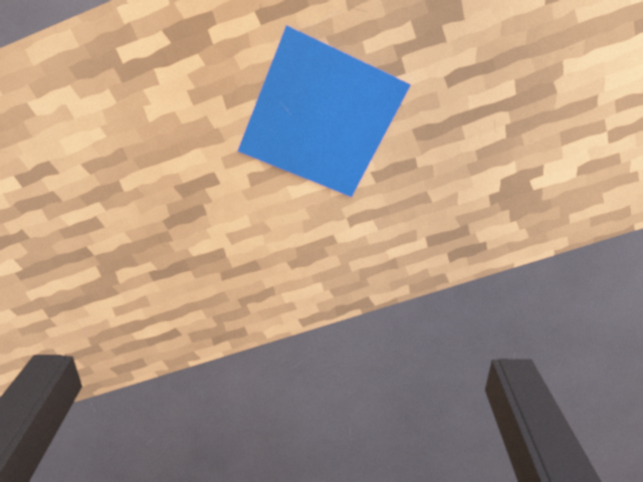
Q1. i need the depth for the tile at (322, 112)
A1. approximately 30.4 centimetres

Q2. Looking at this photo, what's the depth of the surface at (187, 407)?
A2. approximately 42.9 centimetres

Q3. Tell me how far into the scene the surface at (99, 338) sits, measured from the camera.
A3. approximately 38.8 centimetres

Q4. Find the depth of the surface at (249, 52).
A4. approximately 28.7 centimetres

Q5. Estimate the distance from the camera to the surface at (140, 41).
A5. approximately 28.2 centimetres

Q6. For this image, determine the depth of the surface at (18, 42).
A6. approximately 28.0 centimetres

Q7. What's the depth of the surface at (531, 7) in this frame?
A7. approximately 28.1 centimetres

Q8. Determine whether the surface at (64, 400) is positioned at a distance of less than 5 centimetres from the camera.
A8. no

